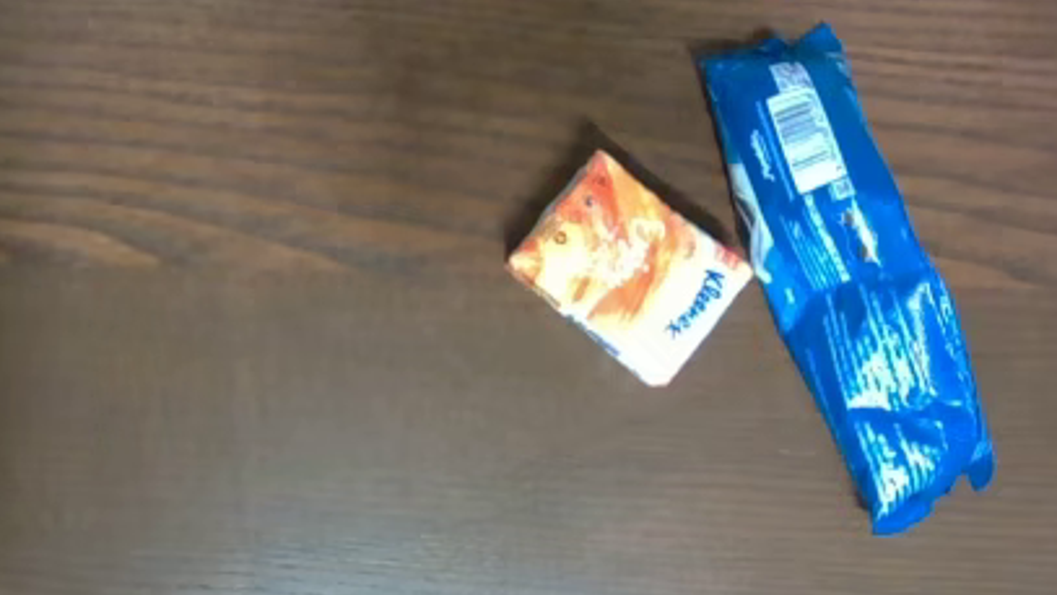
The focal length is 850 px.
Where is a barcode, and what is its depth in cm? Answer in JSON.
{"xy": [793, 107], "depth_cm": 29.5}
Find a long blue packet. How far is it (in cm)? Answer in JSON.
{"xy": [850, 281], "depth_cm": 30.1}
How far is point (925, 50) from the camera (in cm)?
32.7
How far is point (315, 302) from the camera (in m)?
0.33
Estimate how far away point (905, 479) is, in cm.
30.9
